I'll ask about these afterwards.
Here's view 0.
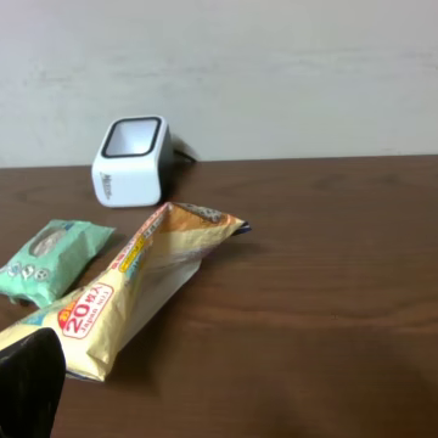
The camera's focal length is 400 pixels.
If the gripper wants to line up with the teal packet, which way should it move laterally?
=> left
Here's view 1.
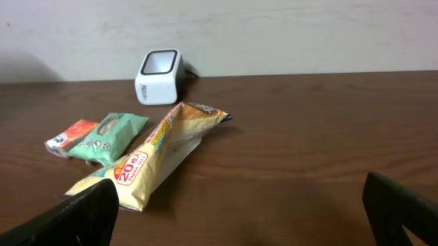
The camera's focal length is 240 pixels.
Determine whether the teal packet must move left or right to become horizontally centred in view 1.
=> right
